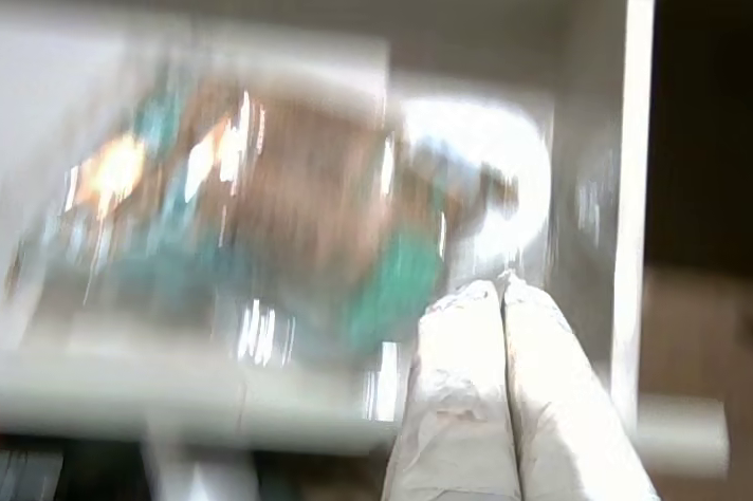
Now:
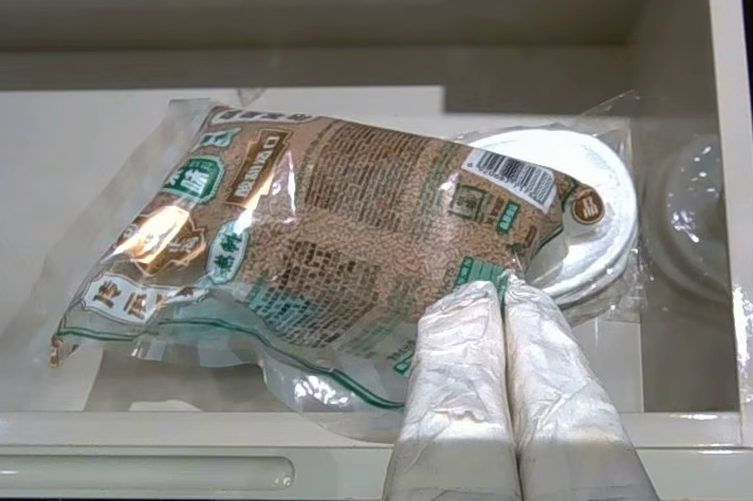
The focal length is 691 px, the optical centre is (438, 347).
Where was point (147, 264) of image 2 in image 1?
[104, 203]
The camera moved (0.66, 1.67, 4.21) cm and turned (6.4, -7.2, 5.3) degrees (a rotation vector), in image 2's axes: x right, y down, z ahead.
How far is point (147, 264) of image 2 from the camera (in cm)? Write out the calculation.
In image 1: (104, 203)
Lens distortion: small
Corrected for the turn = (104, 203) rotated by (-6.4, 7.2, -5.3) degrees = (202, 313)
Parallax in x = 202 - 147 = 55 px
Pixels from centre = 202 - 438 = -236 px
Depth = (focal length * move right - pixels from centre * move ahead) / parallax = (691 * 0.66 - (-236) * 4.21) / 55 = (456.06 - (-993.56)) / 55 = 1449.62 / 55 = 26.4 cm
